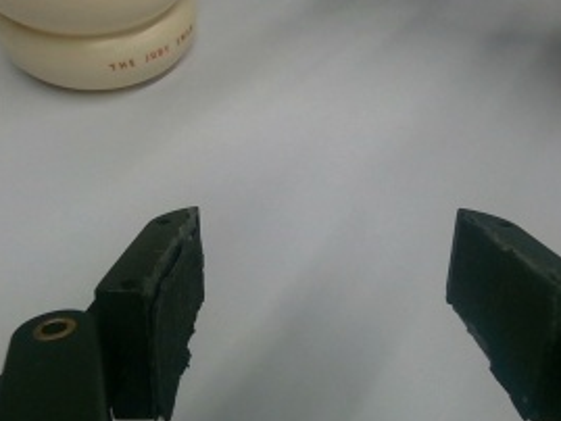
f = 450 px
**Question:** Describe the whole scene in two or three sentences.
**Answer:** Two dark gripper fingers with worn edges reach in from the lower left and lower right over a plain pale surface. A rounded cream-coloured object with small reddish lettering is partly visible in the top left corner. Soft grey shadows fall across the surface, and the space between the fingers is empty.

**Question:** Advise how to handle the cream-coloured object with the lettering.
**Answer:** Move the gripper toward it until it is fully in view, then grasp its rounded sides gently.

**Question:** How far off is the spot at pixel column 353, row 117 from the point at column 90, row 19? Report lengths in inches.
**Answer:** 5.4

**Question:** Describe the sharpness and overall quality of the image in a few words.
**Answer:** Low resolution, slightly soft and grainy

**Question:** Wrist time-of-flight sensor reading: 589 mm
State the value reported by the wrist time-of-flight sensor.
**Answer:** 589 mm

